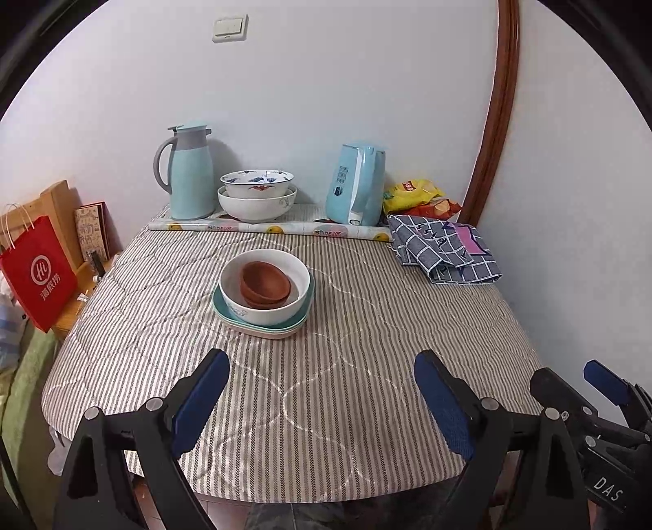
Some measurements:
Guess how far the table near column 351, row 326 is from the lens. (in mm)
Close to 379 millimeters.
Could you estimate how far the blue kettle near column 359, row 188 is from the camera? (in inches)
I'd say 19.5 inches.
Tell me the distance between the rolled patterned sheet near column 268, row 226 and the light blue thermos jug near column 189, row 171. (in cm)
That's roughly 24.5 centimeters.
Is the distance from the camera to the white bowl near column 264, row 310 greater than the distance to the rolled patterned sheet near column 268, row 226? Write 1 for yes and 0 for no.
0
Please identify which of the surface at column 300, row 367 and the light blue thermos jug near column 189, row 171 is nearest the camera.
Closer: the surface at column 300, row 367
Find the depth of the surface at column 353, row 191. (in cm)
Close to 54.5 centimeters.
